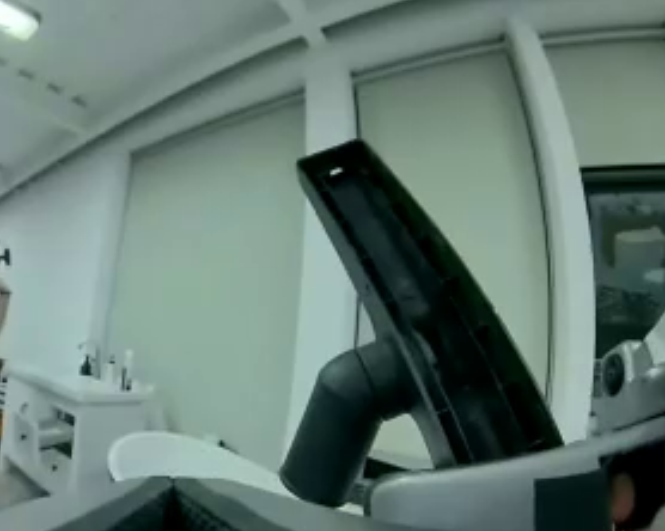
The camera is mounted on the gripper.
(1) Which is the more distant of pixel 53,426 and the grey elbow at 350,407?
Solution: Farther: pixel 53,426
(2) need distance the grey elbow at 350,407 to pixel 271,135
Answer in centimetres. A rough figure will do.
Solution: I'd say 219 cm.
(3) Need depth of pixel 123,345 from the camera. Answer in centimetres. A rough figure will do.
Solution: Its depth is about 213 cm.
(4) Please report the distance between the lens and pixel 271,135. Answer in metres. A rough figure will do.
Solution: I'd say 2.14 m.
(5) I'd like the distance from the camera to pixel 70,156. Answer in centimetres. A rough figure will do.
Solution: Around 273 cm.
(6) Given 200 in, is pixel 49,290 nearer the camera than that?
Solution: Yes
